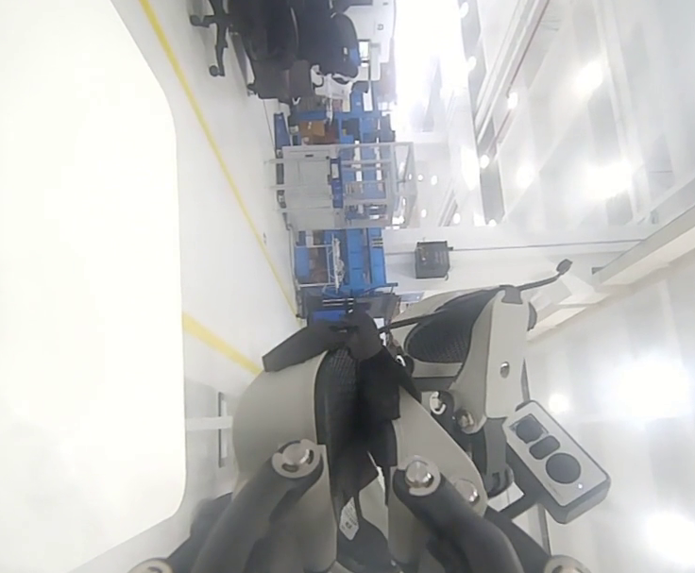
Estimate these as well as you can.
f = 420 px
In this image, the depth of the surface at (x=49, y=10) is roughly 43 centimetres.
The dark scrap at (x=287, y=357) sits 14 centimetres from the camera.
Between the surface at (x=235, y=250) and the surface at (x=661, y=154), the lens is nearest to the surface at (x=235, y=250).
